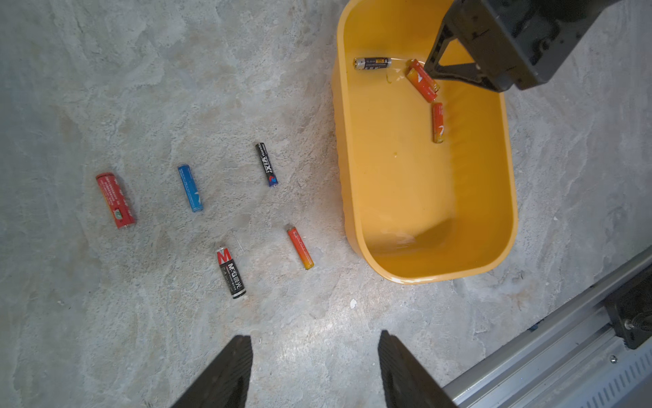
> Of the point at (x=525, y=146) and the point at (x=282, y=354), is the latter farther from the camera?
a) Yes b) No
b
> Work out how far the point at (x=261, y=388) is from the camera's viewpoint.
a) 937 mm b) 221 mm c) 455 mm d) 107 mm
b
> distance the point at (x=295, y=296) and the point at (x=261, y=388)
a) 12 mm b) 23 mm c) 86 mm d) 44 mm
c
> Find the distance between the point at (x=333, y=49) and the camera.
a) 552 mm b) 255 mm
b
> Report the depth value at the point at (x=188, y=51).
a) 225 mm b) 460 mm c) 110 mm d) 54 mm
a
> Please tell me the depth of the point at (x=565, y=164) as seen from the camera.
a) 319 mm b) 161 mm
a
